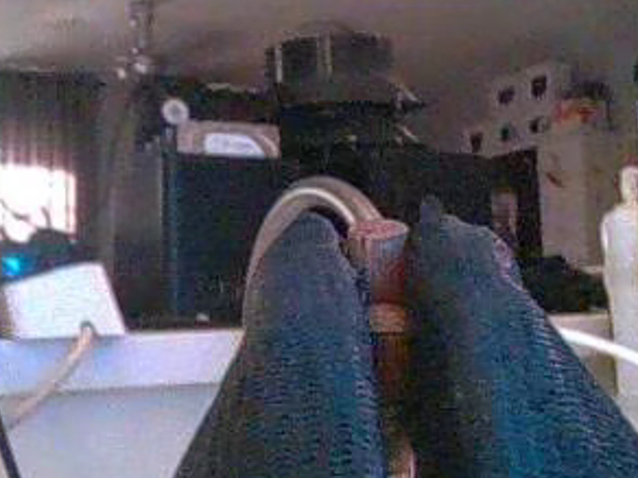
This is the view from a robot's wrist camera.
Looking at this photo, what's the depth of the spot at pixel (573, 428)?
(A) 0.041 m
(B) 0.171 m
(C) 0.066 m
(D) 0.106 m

C

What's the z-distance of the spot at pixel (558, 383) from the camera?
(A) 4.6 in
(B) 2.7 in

B

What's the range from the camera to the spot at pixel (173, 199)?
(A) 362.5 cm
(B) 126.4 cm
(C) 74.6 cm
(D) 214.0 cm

C

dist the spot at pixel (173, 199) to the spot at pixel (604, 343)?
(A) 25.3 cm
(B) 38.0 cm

B

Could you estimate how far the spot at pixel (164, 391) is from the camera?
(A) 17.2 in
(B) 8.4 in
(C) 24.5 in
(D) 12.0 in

C

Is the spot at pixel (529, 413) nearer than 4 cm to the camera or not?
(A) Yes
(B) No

B

